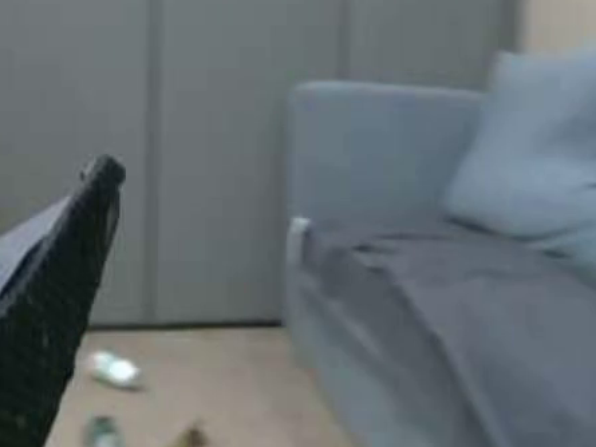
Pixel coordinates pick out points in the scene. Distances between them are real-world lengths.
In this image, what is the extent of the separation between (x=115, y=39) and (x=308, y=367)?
0.843 m

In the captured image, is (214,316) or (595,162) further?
(214,316)

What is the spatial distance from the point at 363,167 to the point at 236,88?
0.415m

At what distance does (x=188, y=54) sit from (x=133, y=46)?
0.146m

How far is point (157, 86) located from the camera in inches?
72.60

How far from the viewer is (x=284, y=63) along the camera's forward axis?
1.922m

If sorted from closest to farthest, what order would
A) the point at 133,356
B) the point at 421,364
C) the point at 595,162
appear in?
1. the point at 421,364
2. the point at 595,162
3. the point at 133,356

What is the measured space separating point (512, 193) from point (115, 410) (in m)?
0.899

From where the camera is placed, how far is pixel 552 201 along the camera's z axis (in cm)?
126.7

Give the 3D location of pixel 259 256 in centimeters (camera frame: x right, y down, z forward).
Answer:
(-11.1, 7.5, 196.8)

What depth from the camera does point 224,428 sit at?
132.5 cm

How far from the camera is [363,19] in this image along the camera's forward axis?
1962 millimetres

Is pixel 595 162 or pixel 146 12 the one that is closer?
pixel 595 162

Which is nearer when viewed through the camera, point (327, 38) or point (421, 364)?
point (421, 364)

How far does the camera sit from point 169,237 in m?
1.899

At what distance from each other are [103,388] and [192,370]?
0.704 ft

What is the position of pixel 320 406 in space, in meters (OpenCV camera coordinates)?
(0.053, 0.302, 1.446)

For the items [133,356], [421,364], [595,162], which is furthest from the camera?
[133,356]

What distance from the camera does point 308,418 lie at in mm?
1386

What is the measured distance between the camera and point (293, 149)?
69.31 inches

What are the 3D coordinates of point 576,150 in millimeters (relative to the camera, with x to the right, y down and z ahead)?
(562, -109, 1276)

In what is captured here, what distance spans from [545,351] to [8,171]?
59.05 inches

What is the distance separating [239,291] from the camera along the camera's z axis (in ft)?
6.450
